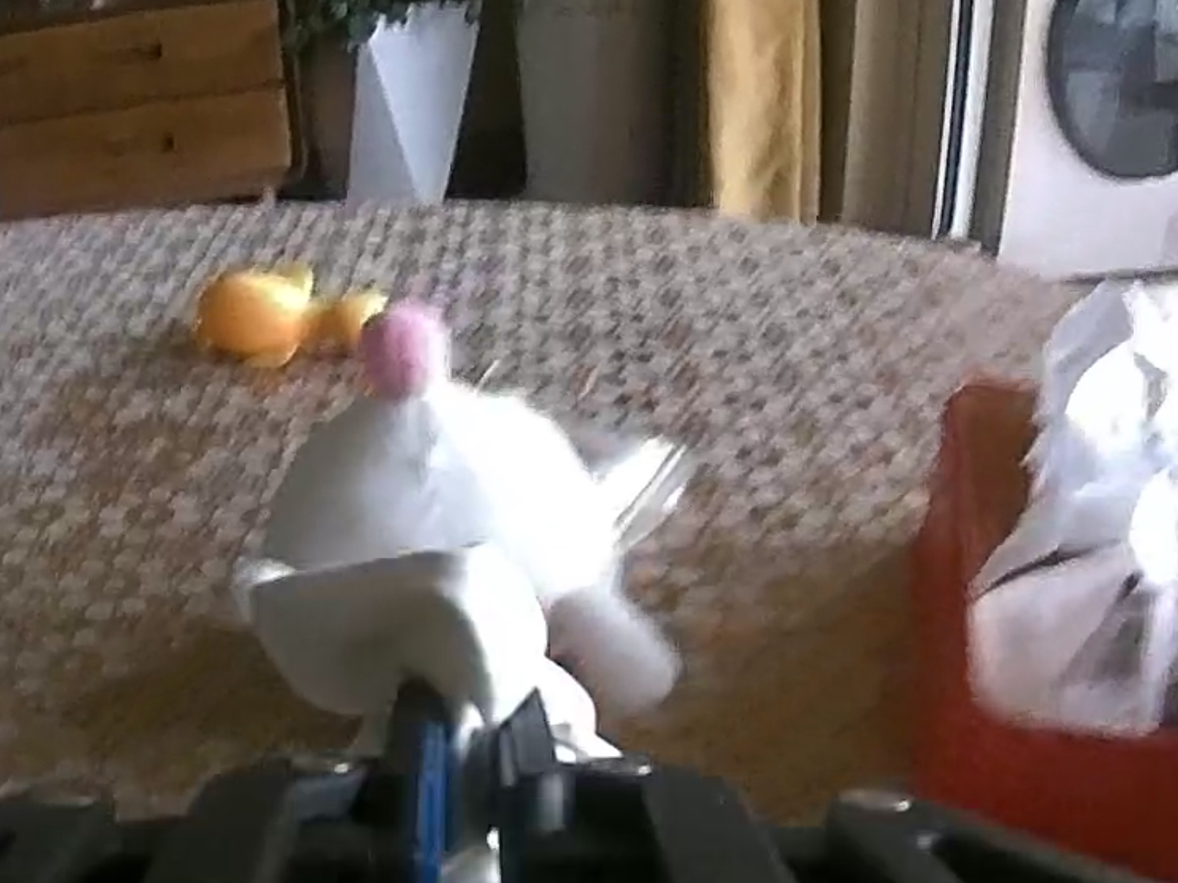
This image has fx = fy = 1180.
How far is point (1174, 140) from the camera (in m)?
1.767
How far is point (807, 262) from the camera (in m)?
0.649
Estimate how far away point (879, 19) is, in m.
1.570
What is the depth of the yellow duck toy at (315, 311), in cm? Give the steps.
True span ~ 9.7 cm
Edge pixels: (194, 325), (386, 304)
Span in pixels = sqrt((386 - 194)**2 + (325 - 304)**2) = 193 px
Depth = focal length * true span / span in pixels = 1180 * 9.7 / 193 = 59.3 cm
